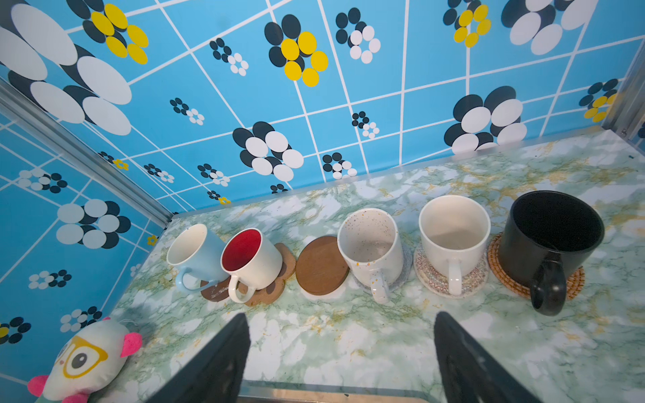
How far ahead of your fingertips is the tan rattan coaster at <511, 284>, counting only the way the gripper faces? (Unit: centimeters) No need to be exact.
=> 17 cm
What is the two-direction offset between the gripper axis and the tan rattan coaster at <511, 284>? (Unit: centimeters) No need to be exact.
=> 25 cm to the right, 16 cm down
